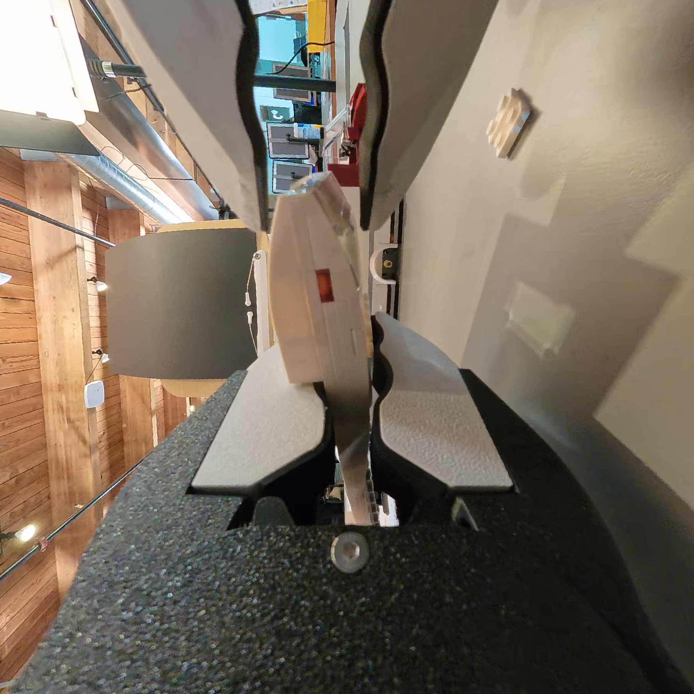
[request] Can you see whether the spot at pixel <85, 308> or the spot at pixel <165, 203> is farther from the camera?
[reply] the spot at pixel <165, 203>
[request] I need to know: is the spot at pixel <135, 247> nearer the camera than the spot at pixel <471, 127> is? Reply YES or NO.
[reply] NO
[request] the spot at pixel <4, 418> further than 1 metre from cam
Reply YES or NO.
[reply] YES
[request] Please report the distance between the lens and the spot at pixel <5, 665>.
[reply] around 2.6 metres
